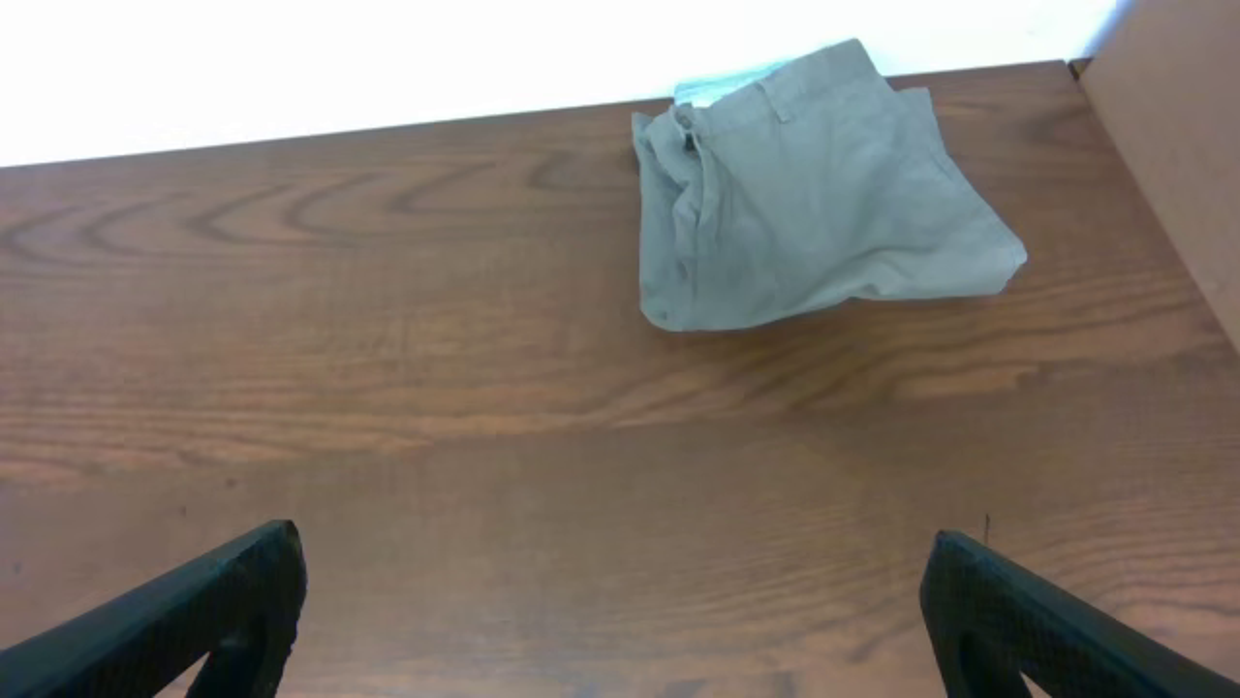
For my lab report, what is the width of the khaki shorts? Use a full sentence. For the khaki shorts, the width is 10.8 inches.
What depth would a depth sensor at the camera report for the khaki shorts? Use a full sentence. The depth of the khaki shorts is 21.2 inches.
